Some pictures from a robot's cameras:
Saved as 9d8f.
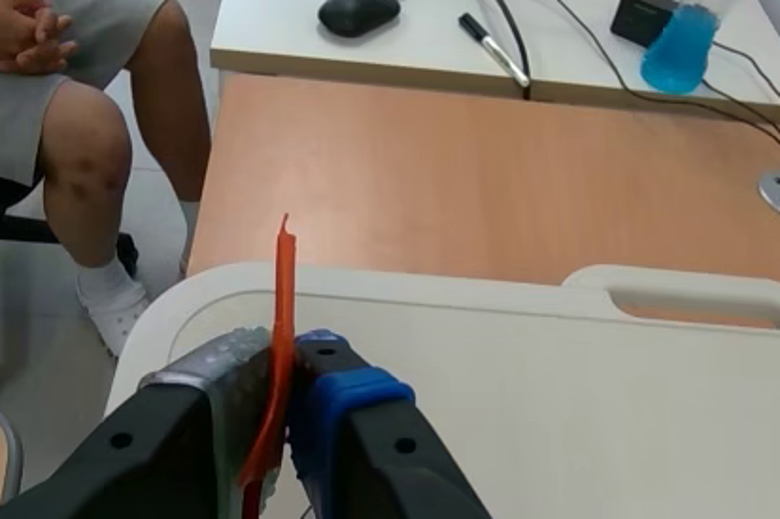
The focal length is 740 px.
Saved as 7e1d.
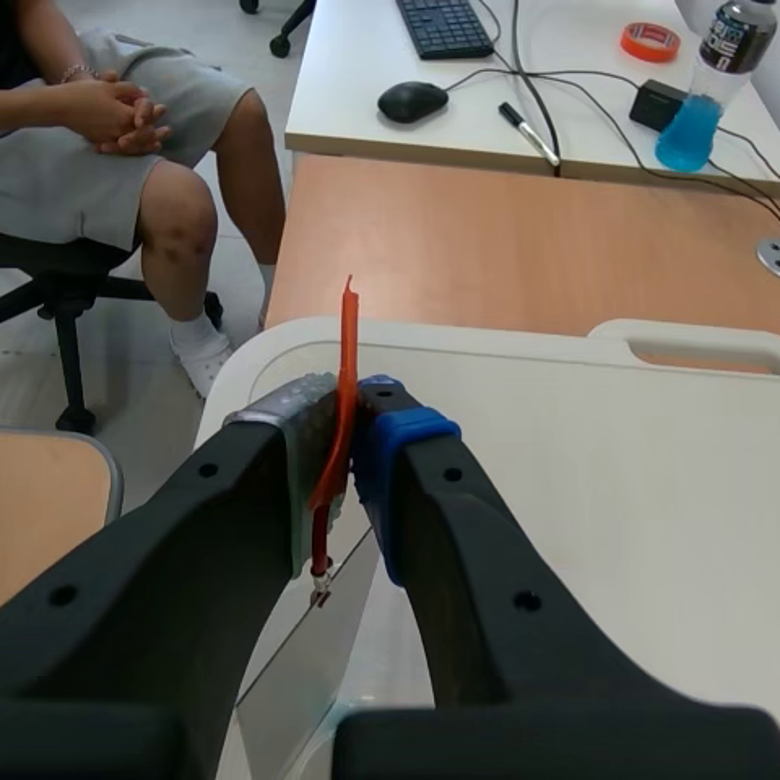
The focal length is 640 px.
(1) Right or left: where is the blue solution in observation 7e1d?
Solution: right
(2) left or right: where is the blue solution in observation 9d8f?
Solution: right
